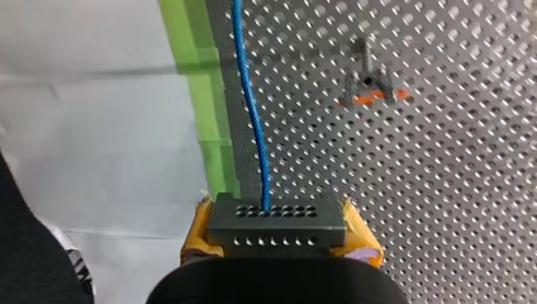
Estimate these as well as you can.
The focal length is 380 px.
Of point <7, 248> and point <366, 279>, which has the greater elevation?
It's point <366, 279>.
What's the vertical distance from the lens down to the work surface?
The camera is at 39.5 centimeters.
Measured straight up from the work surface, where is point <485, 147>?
Its height is 0.0 centimeters.
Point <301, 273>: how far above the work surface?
It's 33.2 centimeters up.
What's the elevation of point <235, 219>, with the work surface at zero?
Its height is 29.7 centimeters.
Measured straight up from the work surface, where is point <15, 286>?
Its height is 7.2 centimeters.
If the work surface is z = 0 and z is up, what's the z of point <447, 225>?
Its height is 0.0 centimeters.
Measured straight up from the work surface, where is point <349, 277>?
Its height is 33.1 centimeters.
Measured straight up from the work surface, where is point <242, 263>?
It's 33.0 centimeters up.
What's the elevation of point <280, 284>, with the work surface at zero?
It's 33.6 centimeters up.
